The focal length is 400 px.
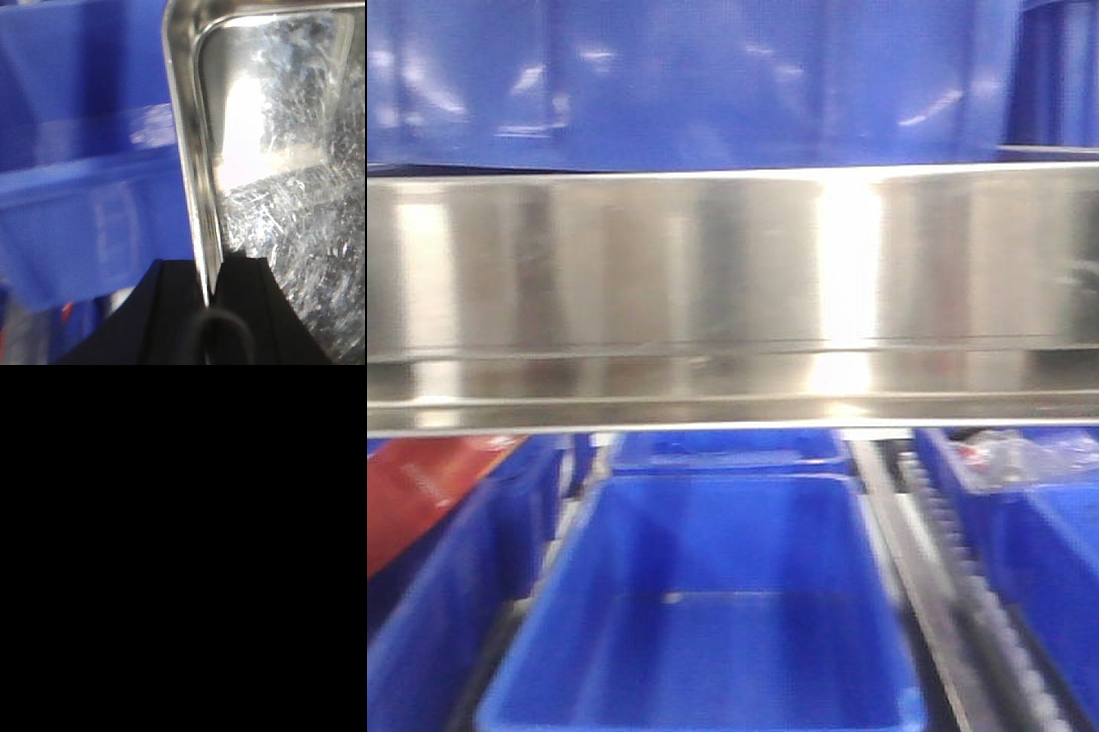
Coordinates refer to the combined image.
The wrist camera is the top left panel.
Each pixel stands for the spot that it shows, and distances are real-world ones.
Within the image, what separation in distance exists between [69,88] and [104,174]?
0.351 metres

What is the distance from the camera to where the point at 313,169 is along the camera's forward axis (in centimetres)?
16.5

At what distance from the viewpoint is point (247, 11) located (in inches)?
6.58

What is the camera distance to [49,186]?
28.3 cm

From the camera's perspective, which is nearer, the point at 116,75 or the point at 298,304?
the point at 298,304

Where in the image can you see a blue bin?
[65,161]

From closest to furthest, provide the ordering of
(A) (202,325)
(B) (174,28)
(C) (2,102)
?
(A) (202,325), (B) (174,28), (C) (2,102)

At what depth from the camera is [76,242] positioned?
34.1 centimetres

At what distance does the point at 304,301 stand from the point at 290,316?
78 mm

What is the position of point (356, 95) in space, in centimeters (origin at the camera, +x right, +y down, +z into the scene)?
(7.7, -3.8, 17.5)

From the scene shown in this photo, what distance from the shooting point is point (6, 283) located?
360 millimetres

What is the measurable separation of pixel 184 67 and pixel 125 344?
114mm

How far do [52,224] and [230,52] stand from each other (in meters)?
0.212

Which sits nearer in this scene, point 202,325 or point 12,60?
point 202,325

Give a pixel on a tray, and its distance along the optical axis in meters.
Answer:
(318, 195), 0.163 meters

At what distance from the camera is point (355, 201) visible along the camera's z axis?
16.6 centimetres

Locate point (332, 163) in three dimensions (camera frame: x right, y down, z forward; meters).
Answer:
(0.063, -0.008, 0.167)

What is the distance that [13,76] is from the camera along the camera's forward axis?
0.550 meters

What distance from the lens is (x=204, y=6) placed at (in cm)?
15.8
